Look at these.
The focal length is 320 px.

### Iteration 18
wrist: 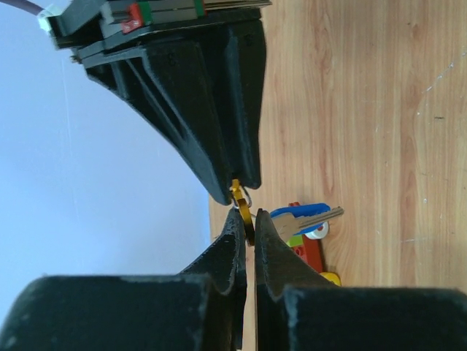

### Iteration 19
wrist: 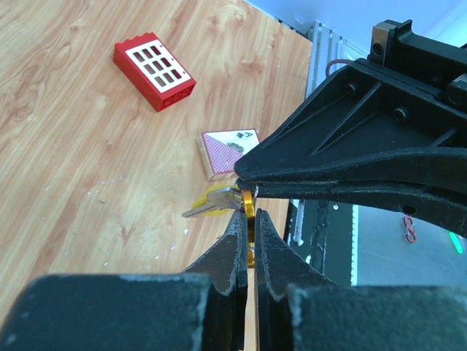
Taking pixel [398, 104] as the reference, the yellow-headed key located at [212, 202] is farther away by 4.3 cm.
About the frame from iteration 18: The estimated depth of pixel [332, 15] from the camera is 31.0 cm.
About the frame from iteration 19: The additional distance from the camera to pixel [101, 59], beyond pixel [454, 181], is 32.9 cm.
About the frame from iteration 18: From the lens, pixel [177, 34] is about 12.9 cm away.
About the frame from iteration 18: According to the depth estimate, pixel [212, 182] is 15.5 cm from the camera.
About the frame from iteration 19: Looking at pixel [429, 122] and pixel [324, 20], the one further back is pixel [324, 20].
